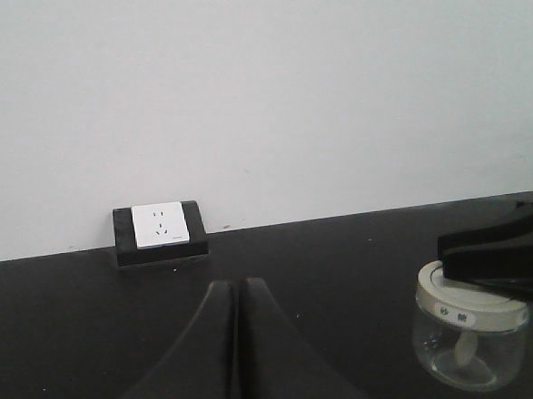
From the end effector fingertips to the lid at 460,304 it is 25.6 centimetres.
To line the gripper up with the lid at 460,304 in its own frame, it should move 15.9 centimetres right and 11.5 centimetres down.
